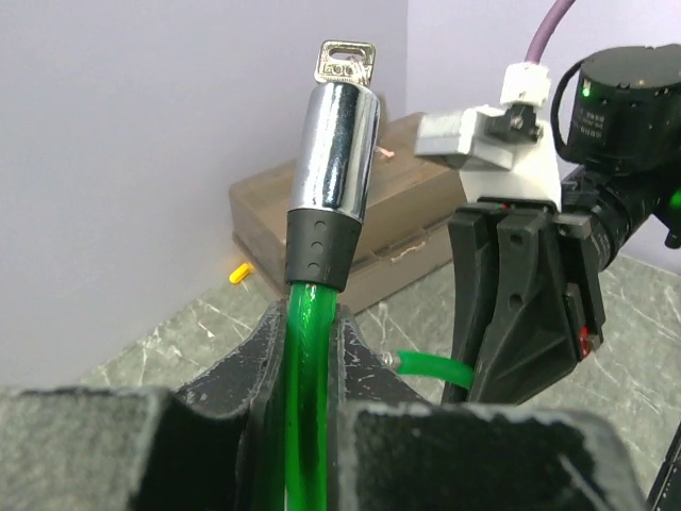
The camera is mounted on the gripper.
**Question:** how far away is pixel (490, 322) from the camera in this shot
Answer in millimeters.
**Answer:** 267 mm

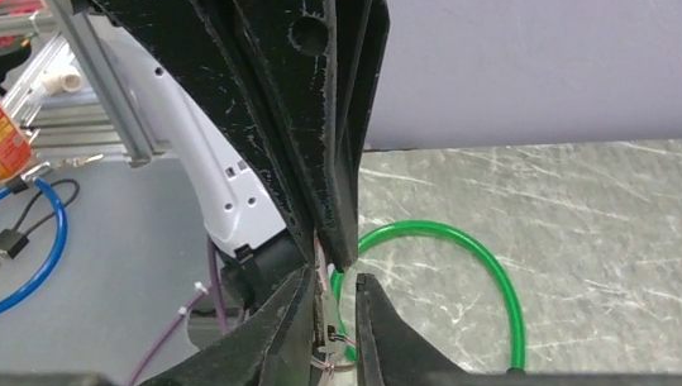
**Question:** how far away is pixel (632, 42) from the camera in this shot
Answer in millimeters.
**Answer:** 630 mm

